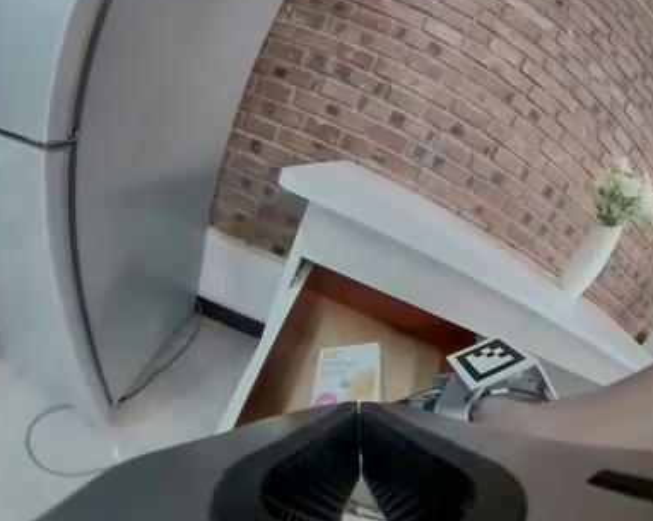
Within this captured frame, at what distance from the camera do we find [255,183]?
0.824 m

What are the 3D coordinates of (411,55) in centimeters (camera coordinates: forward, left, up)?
(60.1, -22.2, 58.8)

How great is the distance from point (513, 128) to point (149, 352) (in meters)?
1.325

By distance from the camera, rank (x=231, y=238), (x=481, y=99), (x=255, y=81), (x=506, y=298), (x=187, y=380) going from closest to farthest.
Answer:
(x=506, y=298)
(x=481, y=99)
(x=255, y=81)
(x=187, y=380)
(x=231, y=238)

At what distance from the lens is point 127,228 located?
455mm

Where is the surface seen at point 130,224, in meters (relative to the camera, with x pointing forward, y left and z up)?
(0.462, 0.394, 0.076)

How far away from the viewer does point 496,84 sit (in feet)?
1.915

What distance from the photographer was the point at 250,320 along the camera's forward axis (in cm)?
99.3

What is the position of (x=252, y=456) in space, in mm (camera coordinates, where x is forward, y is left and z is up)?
(61, 22, -55)

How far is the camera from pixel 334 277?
40.5 cm

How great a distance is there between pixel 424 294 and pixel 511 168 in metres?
0.694

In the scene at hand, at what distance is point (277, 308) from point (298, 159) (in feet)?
1.955

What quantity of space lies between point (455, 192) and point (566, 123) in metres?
0.459

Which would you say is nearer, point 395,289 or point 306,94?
point 395,289

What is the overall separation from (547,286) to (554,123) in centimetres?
60.4

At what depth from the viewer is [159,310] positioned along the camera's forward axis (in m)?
0.713

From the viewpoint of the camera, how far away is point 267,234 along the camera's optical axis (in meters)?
0.891

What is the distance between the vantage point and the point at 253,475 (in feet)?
0.173

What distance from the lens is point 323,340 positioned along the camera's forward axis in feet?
1.292

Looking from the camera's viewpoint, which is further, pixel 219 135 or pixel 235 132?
pixel 235 132

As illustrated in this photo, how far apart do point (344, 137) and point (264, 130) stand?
0.812 ft

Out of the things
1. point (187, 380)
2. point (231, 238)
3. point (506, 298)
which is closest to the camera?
point (506, 298)
